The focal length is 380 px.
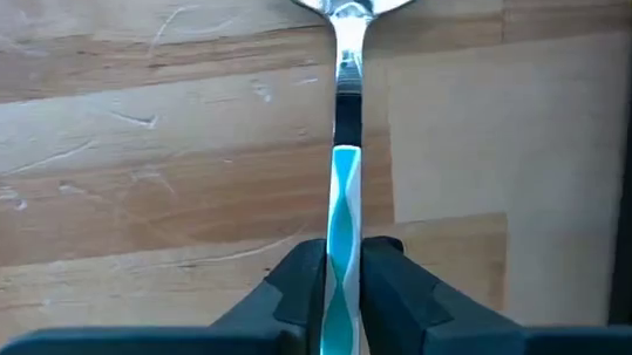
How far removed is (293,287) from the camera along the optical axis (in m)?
0.07

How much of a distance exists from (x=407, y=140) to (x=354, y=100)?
0.058 feet

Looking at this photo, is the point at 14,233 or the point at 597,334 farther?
the point at 14,233

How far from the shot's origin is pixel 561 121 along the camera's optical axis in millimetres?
98

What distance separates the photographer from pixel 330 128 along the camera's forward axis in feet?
0.31

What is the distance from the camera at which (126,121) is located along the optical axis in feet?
0.30

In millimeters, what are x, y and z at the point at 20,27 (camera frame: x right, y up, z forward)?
(-69, 35, 87)

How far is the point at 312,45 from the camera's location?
91mm

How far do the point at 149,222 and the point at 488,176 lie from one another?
0.09 m

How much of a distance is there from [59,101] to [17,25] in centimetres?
1.9

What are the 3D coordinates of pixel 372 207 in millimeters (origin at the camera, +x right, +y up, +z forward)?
(15, -8, 100)

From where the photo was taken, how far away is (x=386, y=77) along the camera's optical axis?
9.3cm

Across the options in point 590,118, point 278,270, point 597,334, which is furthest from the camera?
point 590,118

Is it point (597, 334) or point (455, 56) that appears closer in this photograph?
point (597, 334)

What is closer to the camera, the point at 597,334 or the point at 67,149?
the point at 597,334

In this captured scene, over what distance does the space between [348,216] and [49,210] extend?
0.252 ft

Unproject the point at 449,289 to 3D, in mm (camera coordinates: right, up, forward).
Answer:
(25, -21, 70)

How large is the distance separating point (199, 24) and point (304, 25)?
0.02m

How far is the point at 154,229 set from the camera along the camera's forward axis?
0.323 ft

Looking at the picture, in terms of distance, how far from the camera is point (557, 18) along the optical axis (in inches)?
3.64

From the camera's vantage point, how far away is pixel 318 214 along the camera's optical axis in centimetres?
10.0

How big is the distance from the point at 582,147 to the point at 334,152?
6.5 centimetres

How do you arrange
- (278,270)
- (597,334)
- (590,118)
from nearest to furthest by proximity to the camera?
1. (597,334)
2. (278,270)
3. (590,118)
